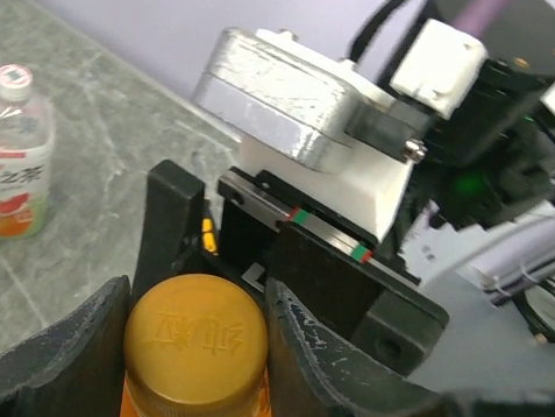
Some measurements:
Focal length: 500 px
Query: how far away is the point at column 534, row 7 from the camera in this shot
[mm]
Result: Roughly 202 millimeters from the viewpoint.
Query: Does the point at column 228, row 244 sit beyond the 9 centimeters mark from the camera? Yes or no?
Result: Yes
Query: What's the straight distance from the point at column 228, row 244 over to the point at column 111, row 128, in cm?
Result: About 59.1 centimeters.
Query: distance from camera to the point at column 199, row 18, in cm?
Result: Maybe 79.6 centimeters.
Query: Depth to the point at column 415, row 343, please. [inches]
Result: It's 5.9 inches away.
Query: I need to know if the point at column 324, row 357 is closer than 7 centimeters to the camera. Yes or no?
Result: No
